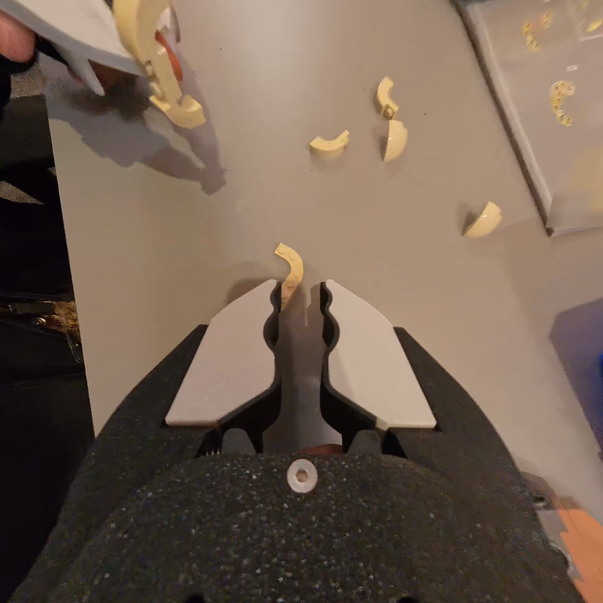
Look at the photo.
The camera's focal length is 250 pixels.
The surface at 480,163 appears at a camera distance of 167 millimetres.
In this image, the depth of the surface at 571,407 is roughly 142 millimetres.
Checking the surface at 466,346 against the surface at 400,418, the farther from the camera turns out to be the surface at 466,346.
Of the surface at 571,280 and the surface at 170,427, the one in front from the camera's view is the surface at 170,427.
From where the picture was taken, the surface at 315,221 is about 166 millimetres away.
